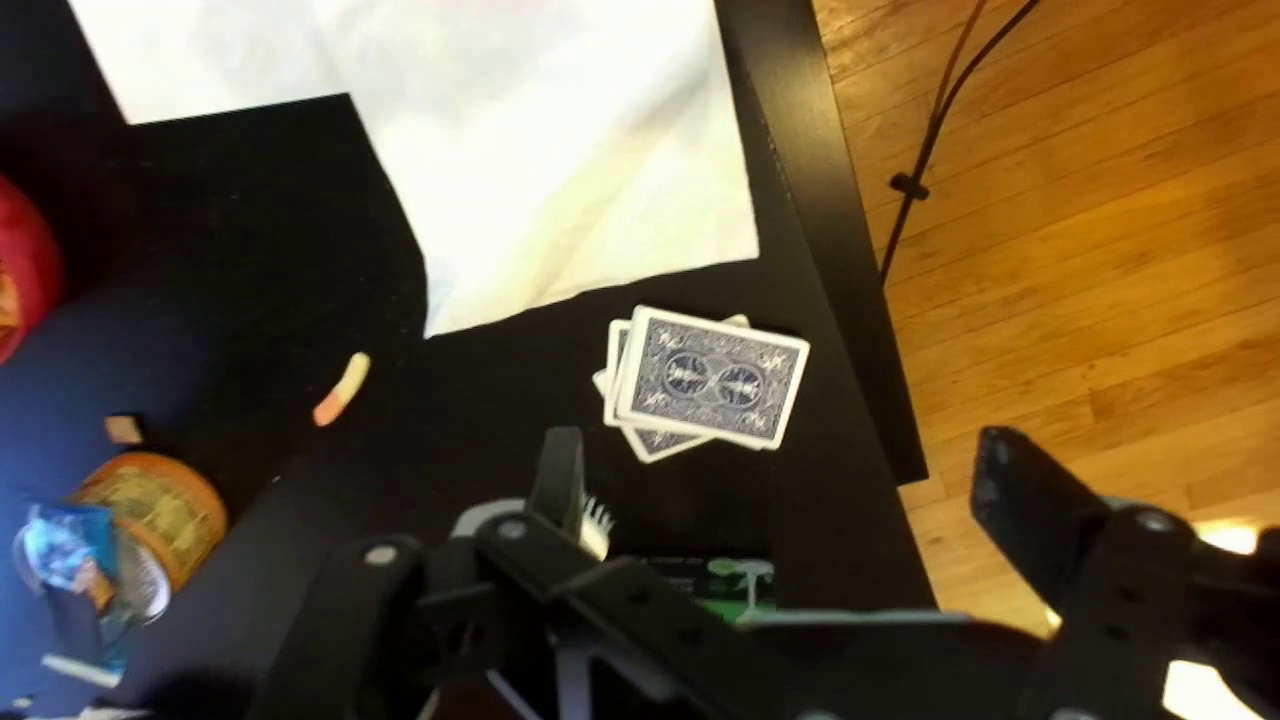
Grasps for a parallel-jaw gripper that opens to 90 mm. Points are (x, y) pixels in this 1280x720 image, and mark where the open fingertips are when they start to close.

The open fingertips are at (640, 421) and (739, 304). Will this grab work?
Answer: No

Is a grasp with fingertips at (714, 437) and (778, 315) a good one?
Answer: Yes

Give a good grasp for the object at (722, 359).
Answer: [[714, 442], [770, 304]]

